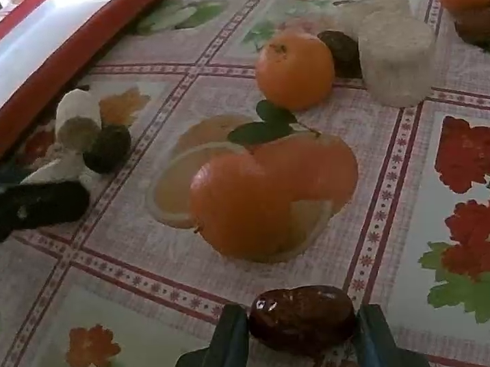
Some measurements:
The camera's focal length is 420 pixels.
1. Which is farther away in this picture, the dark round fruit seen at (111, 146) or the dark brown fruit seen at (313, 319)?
The dark round fruit
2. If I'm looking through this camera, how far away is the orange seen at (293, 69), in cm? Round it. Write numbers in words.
Seventeen centimetres
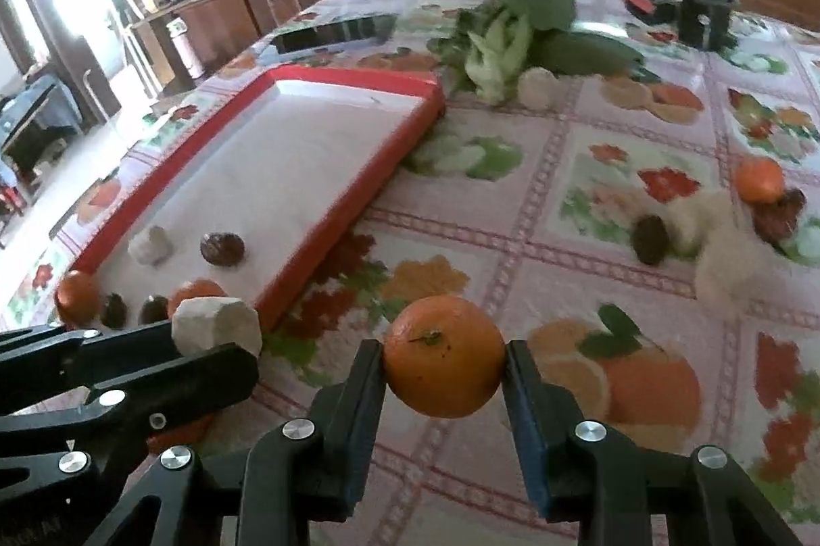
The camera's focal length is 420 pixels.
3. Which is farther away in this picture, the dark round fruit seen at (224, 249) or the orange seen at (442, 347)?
The dark round fruit
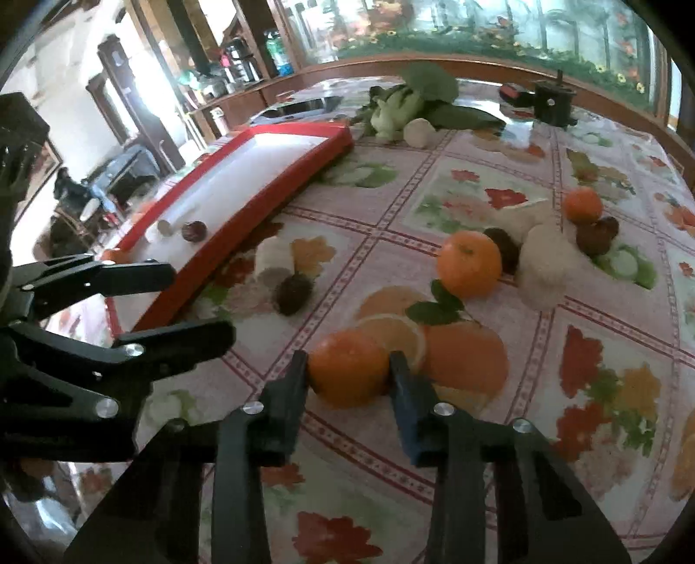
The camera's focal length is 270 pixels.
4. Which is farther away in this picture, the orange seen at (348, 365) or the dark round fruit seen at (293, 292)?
The dark round fruit
